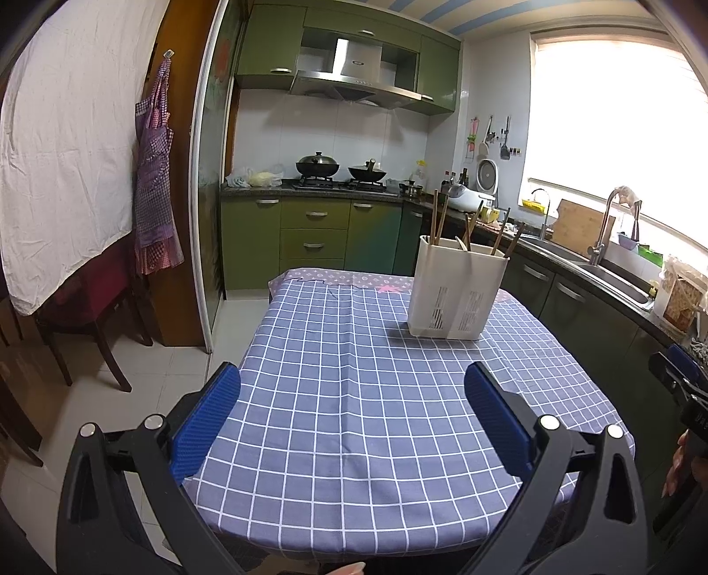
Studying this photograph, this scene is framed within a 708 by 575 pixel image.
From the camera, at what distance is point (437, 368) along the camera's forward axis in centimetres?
37.3

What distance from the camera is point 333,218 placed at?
1.81 meters

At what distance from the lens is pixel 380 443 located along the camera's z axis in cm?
25.0

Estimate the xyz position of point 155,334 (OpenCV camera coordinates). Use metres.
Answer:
(-1.162, 0.266, 1.300)

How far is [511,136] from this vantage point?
56.73 inches

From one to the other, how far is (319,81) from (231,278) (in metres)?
1.54

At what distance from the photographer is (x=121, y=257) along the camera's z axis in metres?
0.94

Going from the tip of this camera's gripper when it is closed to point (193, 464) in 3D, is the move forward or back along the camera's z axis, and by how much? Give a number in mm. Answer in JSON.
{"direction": "back", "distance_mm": 69}

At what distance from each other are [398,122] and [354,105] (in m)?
0.45

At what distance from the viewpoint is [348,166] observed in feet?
7.17

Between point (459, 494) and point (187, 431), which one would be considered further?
point (459, 494)

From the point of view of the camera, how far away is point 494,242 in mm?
1117

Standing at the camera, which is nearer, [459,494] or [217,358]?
[459,494]

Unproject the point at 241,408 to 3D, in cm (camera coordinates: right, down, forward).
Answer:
(-12.3, 13.4, 26.7)

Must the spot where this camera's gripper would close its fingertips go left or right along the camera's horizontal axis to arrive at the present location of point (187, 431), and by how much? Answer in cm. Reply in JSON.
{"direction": "left", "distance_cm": 4.9}

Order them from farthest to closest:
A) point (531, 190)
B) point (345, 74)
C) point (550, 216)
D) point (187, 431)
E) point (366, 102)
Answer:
point (366, 102)
point (345, 74)
point (531, 190)
point (550, 216)
point (187, 431)

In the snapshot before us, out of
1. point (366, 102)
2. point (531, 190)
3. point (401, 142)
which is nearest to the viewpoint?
point (531, 190)

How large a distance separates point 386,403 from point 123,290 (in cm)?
140.1

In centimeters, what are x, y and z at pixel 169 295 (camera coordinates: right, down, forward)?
(-94.0, 3.0, 117.9)

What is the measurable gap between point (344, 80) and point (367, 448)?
2.01 meters

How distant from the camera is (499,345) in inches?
17.13

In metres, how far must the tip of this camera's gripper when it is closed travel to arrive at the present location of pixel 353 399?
0.20

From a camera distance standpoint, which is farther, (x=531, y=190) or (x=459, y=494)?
(x=531, y=190)

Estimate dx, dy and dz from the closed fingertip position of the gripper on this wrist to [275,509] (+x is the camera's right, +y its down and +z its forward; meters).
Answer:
(-0.064, 0.153, 0.038)

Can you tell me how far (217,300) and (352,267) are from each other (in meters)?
1.00

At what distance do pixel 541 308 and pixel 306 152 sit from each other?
2.01 m

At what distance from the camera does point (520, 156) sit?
141.6cm
